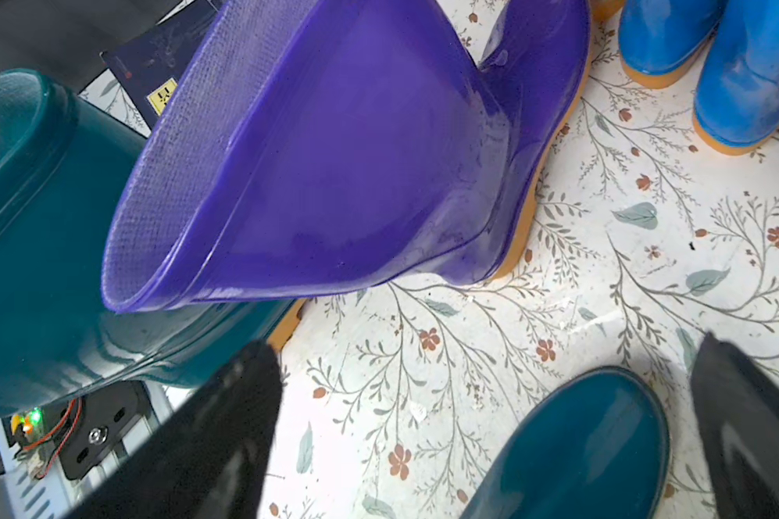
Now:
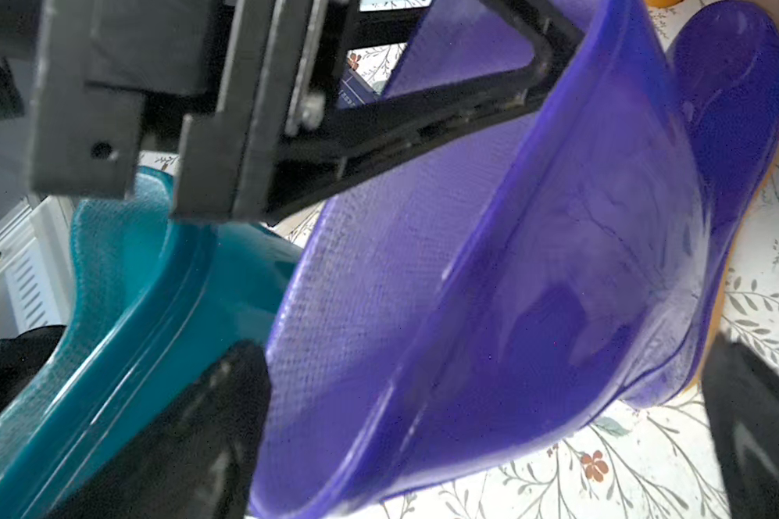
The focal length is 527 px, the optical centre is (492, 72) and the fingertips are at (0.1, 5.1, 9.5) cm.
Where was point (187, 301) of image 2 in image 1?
[52, 164]
